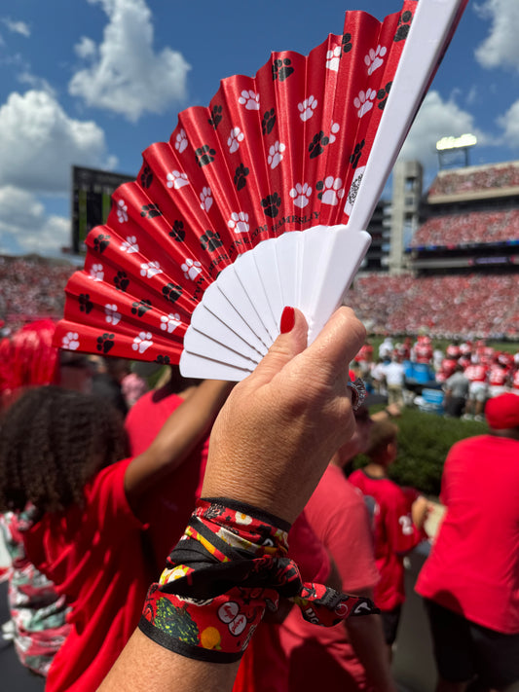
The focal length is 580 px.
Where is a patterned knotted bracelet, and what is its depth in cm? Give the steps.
Position in the image: (233, 584)
Endpoints: (145, 601), (371, 601)
Size in pixels = 371 - 145 = 226 px
Physical size ~ 13.0 cm
Distance = focal length * physical size / size in pixels = 580 * 13.0 / 226 = 33.4 cm
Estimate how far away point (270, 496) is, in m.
0.339
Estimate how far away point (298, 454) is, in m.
0.340
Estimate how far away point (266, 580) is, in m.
0.344
